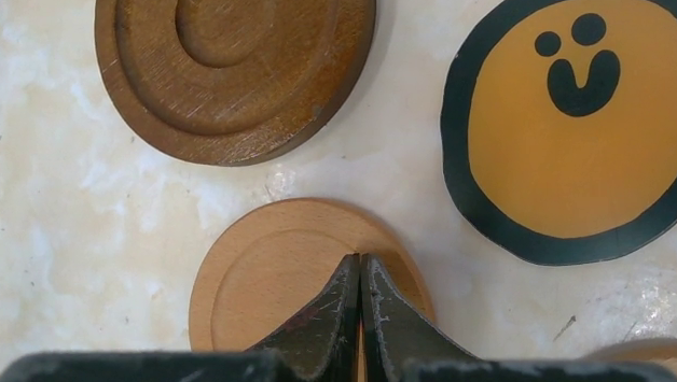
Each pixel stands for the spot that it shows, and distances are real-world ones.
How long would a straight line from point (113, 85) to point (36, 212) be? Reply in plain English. They're about 7.1 centimetres apart.
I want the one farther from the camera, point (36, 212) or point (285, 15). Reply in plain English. Farther: point (36, 212)
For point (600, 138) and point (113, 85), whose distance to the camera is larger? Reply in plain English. I think point (113, 85).
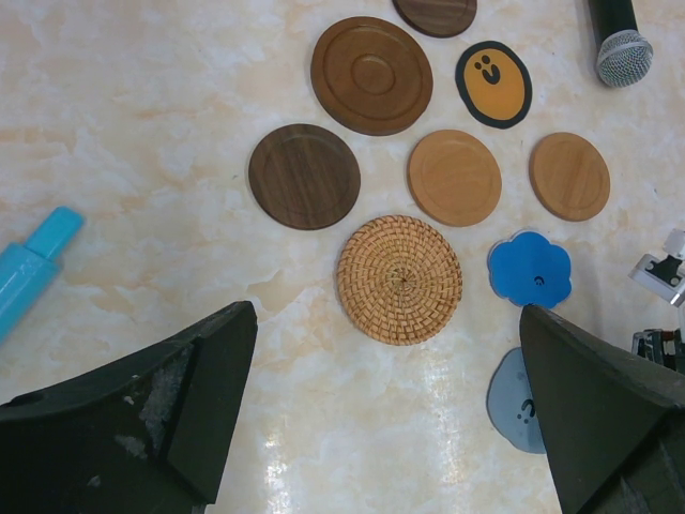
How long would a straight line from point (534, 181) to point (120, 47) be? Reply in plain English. They're about 36.9 centimetres apart.
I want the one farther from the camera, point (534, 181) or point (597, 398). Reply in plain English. Farther: point (534, 181)
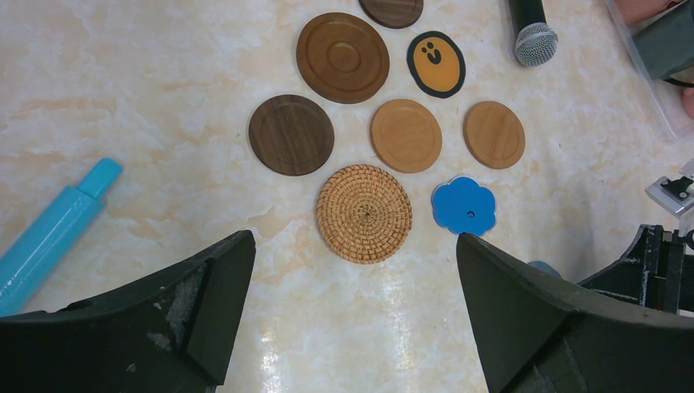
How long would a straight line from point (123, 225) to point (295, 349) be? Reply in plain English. They're about 19.8 centimetres apart.
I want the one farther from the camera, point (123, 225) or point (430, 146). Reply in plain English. Farther: point (430, 146)
